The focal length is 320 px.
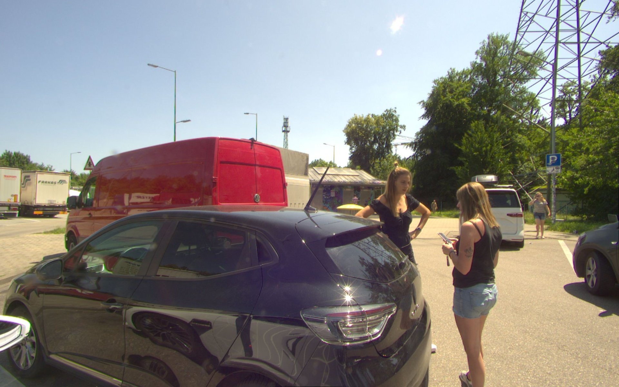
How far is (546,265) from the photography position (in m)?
7.37

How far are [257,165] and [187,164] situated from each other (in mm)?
1165

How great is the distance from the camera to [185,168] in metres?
5.32

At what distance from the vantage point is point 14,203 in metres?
25.2

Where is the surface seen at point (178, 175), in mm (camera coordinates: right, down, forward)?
(-2231, -385, 5392)

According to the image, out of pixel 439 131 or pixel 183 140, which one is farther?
pixel 439 131

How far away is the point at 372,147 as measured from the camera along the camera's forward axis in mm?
63331

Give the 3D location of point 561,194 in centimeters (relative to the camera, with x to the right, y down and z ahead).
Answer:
(2783, -49, 3499)

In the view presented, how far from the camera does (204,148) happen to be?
508cm

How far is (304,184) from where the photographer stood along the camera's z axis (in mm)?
9408

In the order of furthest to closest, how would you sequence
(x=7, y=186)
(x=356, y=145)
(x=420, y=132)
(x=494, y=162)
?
1. (x=356, y=145)
2. (x=420, y=132)
3. (x=494, y=162)
4. (x=7, y=186)

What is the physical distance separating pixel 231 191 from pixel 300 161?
4.40 meters

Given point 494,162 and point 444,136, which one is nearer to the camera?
point 494,162

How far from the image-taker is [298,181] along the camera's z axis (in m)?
9.14

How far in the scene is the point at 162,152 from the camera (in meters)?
5.79

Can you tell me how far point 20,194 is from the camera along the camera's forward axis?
25.4 metres

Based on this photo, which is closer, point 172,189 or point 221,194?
point 221,194

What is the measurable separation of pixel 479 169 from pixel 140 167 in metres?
32.0

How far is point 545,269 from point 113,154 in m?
9.84

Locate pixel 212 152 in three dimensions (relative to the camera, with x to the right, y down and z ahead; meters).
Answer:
(-1.53, -0.71, 4.99)

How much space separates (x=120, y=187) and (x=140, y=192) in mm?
879

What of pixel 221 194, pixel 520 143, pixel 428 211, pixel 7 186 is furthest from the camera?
pixel 520 143

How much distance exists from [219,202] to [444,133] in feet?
177
